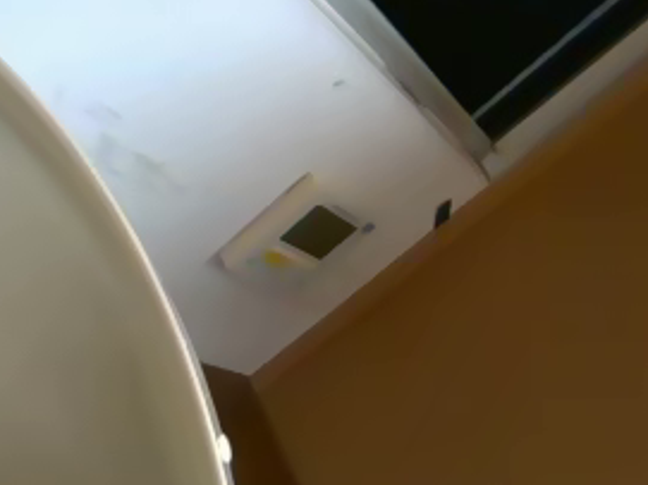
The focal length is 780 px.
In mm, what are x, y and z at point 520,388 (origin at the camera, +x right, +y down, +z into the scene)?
(200, 152, 821)

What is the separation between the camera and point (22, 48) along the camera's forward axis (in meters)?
0.488

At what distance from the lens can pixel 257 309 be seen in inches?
33.69

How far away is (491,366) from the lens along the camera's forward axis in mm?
842

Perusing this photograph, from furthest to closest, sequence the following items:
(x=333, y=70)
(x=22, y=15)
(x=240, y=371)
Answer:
(x=240, y=371)
(x=333, y=70)
(x=22, y=15)

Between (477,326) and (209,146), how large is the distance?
1.261ft

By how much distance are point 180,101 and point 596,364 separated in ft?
1.599

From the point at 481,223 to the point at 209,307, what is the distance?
32.2 centimetres

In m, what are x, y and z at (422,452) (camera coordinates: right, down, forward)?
(0.104, 0.228, 0.844)

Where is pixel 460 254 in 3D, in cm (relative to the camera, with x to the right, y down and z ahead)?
(15.0, 1.5, 90.0)

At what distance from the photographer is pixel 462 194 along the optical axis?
0.892m

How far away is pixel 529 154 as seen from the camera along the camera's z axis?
900 mm

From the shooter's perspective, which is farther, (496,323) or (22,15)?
(496,323)

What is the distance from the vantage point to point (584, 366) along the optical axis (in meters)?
0.799

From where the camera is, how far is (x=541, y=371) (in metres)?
0.818

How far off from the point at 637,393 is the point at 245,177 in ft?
1.403

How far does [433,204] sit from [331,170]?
0.174 metres

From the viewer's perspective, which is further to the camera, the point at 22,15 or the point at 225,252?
the point at 225,252

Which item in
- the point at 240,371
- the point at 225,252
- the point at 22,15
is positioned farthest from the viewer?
the point at 240,371

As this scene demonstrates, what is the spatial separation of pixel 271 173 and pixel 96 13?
0.792 feet

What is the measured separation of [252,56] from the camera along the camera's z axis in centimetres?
59.0

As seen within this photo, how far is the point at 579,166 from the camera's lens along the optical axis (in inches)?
34.24
